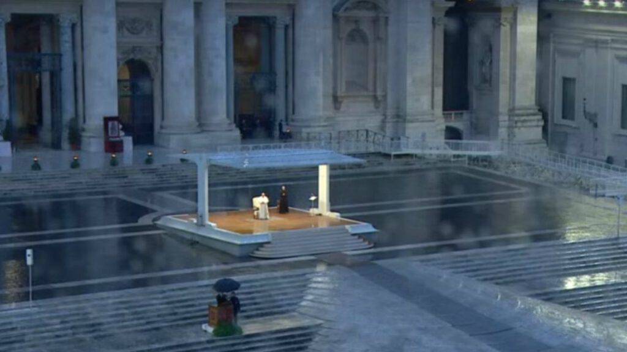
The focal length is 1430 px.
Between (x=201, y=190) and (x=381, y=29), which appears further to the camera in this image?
(x=381, y=29)

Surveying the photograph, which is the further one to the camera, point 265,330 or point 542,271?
point 542,271

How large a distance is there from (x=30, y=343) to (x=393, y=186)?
94.1 ft

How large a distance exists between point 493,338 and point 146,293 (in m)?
10.7

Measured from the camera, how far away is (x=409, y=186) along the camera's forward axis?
65750 mm

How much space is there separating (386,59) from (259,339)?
133ft

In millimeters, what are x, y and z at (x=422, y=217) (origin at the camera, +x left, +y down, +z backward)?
(-4408, 1676, -57875)

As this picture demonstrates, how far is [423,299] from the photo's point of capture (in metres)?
44.9

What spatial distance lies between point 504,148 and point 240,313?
3574 centimetres

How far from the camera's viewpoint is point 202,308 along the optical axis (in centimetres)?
4322

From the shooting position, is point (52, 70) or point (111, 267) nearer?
point (111, 267)

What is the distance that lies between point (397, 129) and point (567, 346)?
39.0 meters

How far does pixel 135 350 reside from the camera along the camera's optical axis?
39.0 m

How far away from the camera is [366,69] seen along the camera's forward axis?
7931 cm

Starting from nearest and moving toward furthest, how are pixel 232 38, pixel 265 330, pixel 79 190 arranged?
pixel 265 330 < pixel 79 190 < pixel 232 38

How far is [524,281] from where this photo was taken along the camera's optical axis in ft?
162

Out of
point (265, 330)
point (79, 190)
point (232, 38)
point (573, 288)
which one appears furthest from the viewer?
point (232, 38)

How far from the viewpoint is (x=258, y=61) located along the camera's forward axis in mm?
79562

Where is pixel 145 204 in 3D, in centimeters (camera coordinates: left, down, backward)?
(699, 118, -5938)

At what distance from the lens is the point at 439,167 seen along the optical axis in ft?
237

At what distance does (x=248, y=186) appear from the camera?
65.0m

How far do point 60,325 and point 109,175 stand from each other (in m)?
24.3

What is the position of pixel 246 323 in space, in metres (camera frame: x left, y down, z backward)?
(1.98, 4.36, -42.06)
